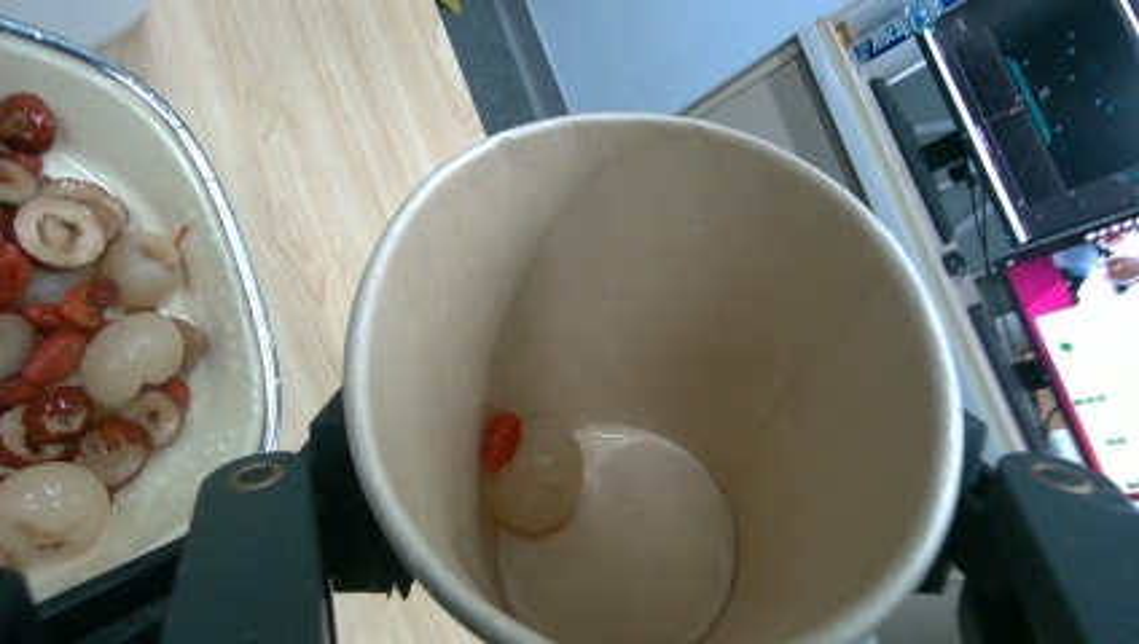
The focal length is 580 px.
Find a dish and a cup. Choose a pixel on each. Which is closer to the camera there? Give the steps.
Dish: pixel (127, 148), depth ≈ 16.3 cm
Cup: pixel (629, 275), depth ≈ 12.4 cm
Comparison: 12.4 < 16.3
Closer to the camera: cup
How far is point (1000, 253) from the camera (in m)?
1.50
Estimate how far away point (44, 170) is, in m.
0.16
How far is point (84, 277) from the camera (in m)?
0.14
